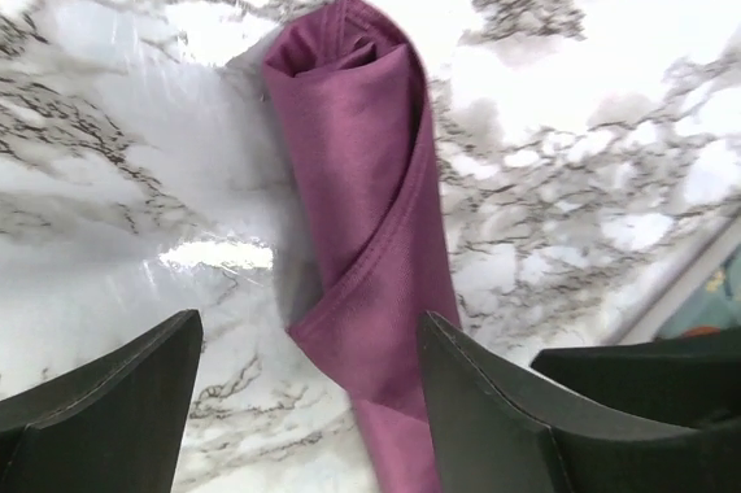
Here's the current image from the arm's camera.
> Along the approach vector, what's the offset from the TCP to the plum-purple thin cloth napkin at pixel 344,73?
Approx. 5.4 centimetres
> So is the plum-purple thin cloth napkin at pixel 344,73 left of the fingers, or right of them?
Right
